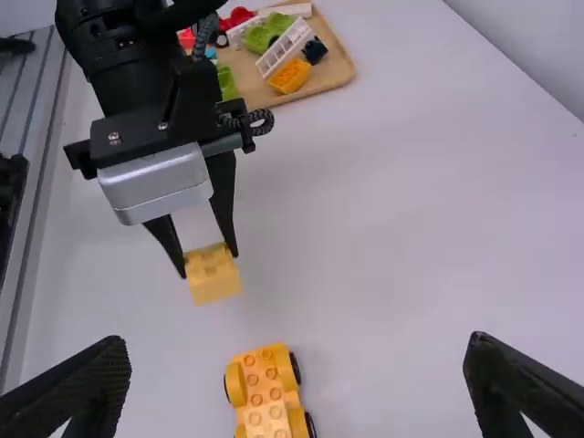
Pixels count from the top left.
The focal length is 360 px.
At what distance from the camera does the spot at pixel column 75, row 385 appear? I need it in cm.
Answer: 7.3
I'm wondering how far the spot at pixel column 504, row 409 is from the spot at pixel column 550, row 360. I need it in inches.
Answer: 10.7
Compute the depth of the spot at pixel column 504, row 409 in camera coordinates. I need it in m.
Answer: 0.081
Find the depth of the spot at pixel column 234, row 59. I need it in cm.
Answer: 58.6
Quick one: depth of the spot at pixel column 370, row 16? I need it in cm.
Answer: 60.3
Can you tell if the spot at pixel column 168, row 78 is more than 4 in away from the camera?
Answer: Yes
